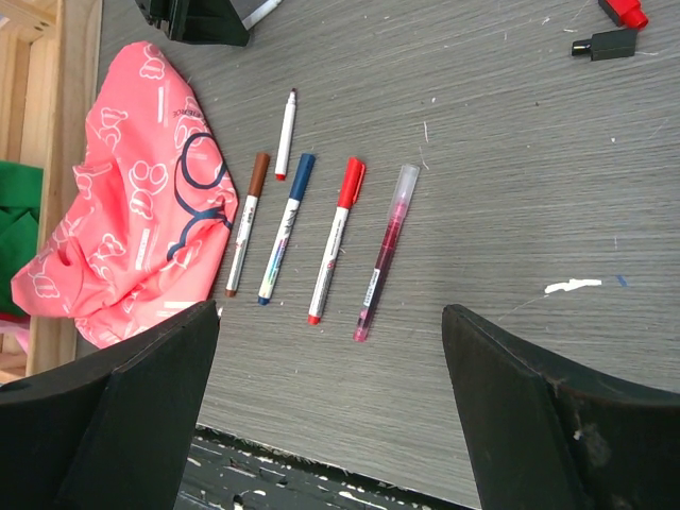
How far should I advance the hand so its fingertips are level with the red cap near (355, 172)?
Roughly 190 mm ahead of the tips.
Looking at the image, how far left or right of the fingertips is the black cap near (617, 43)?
Roughly 171 mm right for the black cap near (617, 43).
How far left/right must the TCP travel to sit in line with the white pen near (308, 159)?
21 mm left to line up with the white pen near (308, 159).
